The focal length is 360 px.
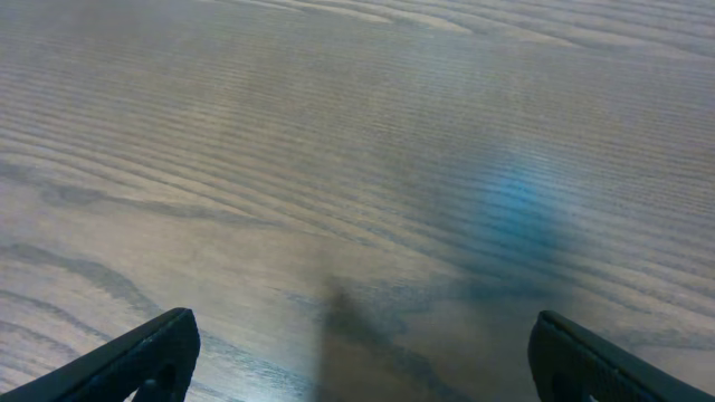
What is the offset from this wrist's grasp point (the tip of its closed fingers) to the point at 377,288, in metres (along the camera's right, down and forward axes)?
(0.009, 0.010, 0.089)

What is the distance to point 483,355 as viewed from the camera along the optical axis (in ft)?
0.543

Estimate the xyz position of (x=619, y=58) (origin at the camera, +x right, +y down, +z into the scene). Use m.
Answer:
(0.176, -0.098, 0.244)

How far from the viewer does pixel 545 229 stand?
19.1cm

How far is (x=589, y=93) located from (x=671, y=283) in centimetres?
12.4

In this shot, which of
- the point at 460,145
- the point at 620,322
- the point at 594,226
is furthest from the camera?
the point at 460,145

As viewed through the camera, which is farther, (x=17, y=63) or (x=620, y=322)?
(x=17, y=63)

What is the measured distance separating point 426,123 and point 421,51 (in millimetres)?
67

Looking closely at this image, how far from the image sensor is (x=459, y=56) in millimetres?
256

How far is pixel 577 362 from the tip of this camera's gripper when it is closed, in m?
0.050

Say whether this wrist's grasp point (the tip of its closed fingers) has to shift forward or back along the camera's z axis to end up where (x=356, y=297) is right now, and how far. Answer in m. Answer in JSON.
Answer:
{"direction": "forward", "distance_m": 0.088}

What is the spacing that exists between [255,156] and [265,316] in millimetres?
100

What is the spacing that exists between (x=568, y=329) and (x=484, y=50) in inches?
8.96

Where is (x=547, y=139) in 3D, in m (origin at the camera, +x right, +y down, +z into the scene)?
(0.113, -0.038, 0.218)

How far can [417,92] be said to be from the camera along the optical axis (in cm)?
24.4

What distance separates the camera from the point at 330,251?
195 mm

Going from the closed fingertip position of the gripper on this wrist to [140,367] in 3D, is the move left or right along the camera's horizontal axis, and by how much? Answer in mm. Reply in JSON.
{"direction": "left", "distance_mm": 44}

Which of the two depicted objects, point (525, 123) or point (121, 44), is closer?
point (525, 123)

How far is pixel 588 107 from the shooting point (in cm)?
22.7

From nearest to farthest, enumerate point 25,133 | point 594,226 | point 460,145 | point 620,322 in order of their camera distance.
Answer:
1. point 620,322
2. point 594,226
3. point 460,145
4. point 25,133

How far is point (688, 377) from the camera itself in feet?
0.508

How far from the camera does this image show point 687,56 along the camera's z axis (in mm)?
240

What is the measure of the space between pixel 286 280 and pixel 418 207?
82mm

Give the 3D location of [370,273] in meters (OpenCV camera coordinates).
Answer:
(0.005, 0.037, 0.188)

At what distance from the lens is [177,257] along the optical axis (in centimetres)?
20.1

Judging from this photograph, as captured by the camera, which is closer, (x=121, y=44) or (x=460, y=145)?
(x=460, y=145)

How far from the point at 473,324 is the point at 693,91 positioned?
20.9cm
